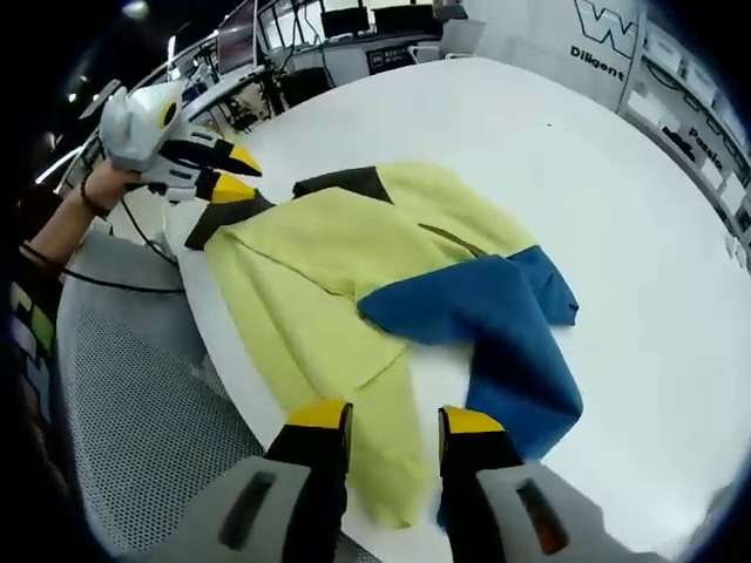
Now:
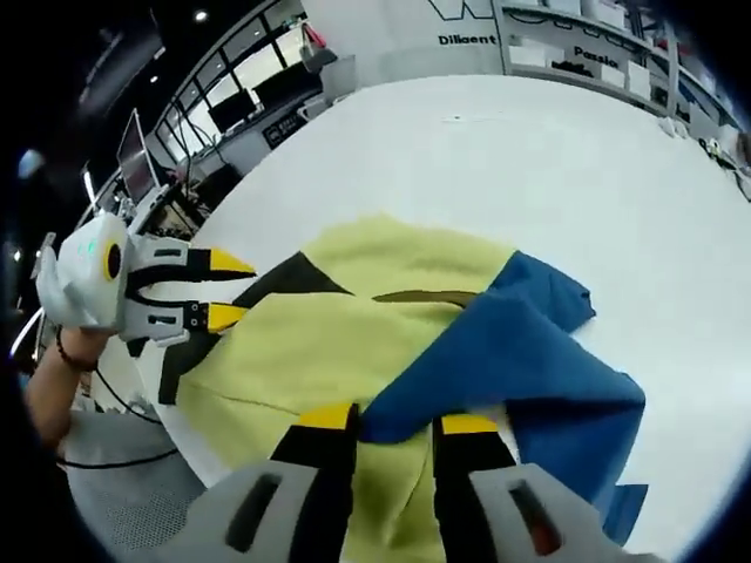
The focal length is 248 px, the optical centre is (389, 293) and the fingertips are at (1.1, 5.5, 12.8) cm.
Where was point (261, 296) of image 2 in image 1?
[326, 186]
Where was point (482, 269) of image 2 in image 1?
[505, 244]
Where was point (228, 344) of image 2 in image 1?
[279, 212]
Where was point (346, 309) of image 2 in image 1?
[390, 219]
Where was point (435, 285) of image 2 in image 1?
[466, 237]
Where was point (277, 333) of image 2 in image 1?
[324, 216]
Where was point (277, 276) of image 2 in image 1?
[347, 177]
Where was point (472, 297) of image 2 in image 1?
[487, 255]
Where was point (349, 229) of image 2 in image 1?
[418, 167]
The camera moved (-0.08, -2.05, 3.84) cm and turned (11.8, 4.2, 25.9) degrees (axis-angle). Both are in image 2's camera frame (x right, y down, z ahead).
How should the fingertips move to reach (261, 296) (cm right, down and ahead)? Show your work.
Match in image 1: (326, 186)
Lens distortion: too large to triangulate
Depth ≈ 19.1 cm
Right of the camera ≈ -11.0 cm
Down from the camera ≈ 0.3 cm
From the fingertips = (right, down, depth) - fingertips = (-11.0, 0.3, 19.1) - (1.1, 5.5, 12.8) = (-12.1, -5.2, 6.3) cm
Between the fingers? no
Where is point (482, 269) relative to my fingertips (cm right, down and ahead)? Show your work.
Match in image 1: (505, 244)
Lens distortion: too large to triangulate
Depth ≈ 16.1 cm
Right of the camera ≈ 6.4 cm
Down from the camera ≈ -1.6 cm
From the fingertips = (right, down, depth) - fingertips = (6.4, -1.6, 16.1) - (1.1, 5.5, 12.8) = (5.3, -7.1, 3.3) cm
Between the fingers? no
